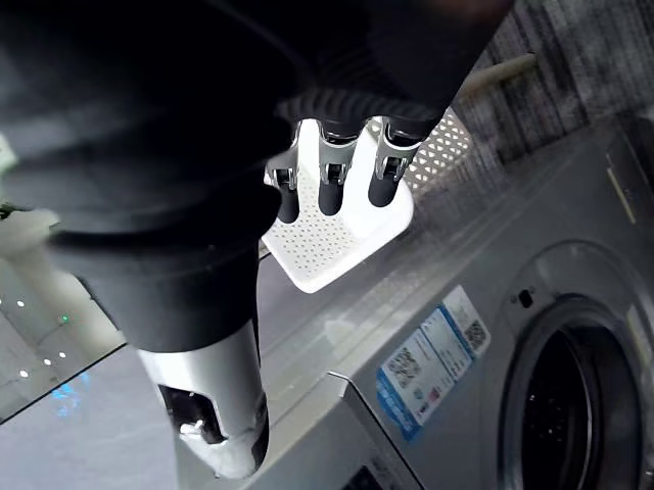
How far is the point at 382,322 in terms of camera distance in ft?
1.006

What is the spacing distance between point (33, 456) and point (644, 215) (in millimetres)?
1141

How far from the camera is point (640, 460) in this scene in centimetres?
41.2

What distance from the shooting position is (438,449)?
24.4 centimetres

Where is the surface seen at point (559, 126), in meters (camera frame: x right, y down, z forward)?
(0.448, -0.243, 0.566)

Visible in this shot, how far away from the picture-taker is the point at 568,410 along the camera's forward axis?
1.395ft

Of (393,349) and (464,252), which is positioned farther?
(464,252)

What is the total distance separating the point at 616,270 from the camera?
0.424 meters

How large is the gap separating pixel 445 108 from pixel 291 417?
252mm

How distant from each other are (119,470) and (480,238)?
2.508 ft

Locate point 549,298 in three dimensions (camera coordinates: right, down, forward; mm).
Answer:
(262, 47, 348)

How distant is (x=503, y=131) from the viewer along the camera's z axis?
640mm

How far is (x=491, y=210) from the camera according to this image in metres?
0.411

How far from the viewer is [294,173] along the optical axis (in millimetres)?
163

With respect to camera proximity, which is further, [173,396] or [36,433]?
[36,433]

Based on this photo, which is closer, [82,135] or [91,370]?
[82,135]

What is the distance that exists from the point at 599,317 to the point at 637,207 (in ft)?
0.794
